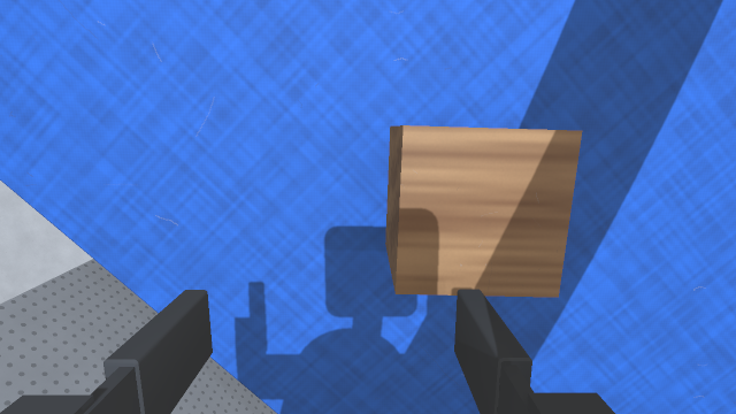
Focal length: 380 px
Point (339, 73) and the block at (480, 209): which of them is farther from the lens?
Point (339, 73)

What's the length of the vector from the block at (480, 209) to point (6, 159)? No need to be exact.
214 mm

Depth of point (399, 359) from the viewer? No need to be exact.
201 mm

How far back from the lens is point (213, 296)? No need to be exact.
192 mm

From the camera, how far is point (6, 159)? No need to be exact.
176 mm

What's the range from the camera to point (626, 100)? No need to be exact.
175 mm

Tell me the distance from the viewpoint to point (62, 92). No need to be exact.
171 mm

